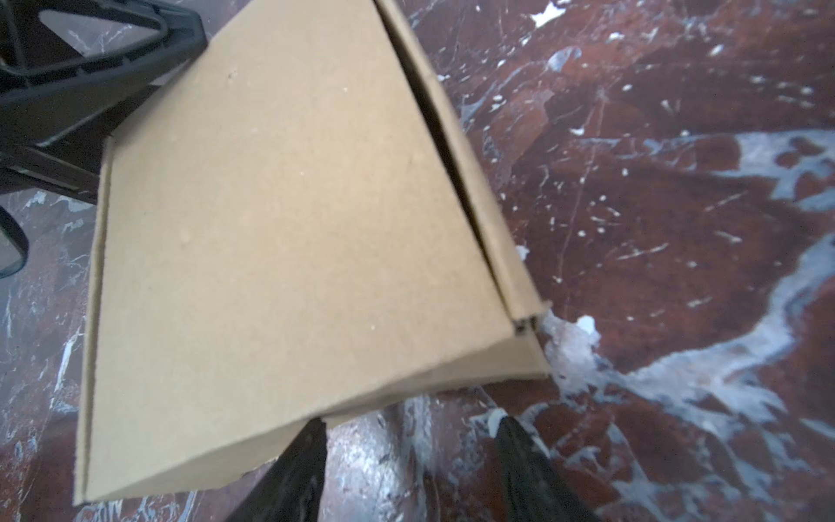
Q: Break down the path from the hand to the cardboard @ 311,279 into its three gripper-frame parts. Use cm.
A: left by 2.7, up by 4.5 and forward by 1.3
